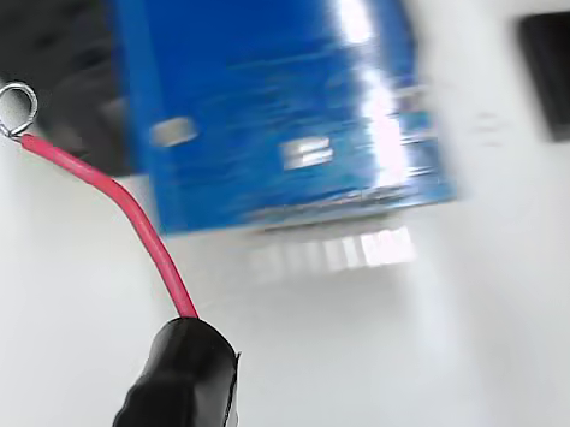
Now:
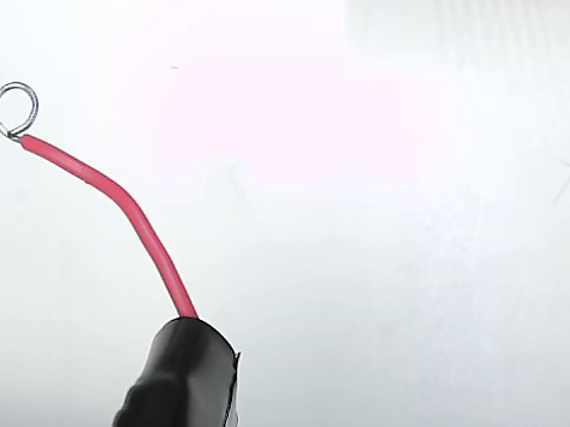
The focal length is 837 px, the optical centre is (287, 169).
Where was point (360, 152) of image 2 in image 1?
out of view
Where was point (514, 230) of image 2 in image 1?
out of view
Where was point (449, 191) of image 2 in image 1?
out of view
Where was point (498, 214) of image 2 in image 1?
out of view
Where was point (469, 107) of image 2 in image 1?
out of view
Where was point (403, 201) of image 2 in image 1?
out of view
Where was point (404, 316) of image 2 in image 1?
out of view
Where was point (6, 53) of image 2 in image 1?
out of view
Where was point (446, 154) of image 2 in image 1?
out of view
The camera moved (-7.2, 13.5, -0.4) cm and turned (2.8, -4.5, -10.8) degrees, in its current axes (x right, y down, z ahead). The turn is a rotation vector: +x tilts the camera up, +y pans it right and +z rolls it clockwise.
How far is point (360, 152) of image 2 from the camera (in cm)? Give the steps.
In image 1: out of view, so can't triangulate
Depth: about 25.9 cm
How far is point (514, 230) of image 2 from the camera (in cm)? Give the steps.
In image 1: out of view, so can't triangulate
Depth: about 24.7 cm
